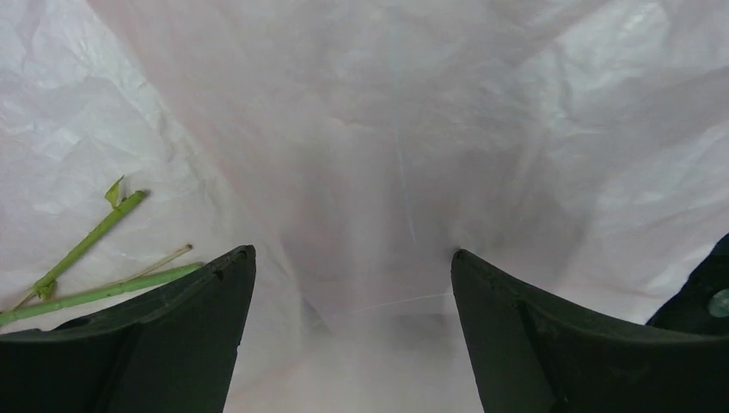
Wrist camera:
**Question:** In three-dimensional space, how far apart are the surface at 621,326 and the surface at 456,186 in centimeters?
**Answer:** Roughly 10.6 centimeters in a straight line.

**Question:** what depth is the surface at 373,350 at
Report lengths in centimeters.
**Answer:** Maybe 21.0 centimeters.

**Question:** Does the surface at 621,326 appear deeper in the image than the surface at 622,77? Answer yes or no.
**Answer:** No.

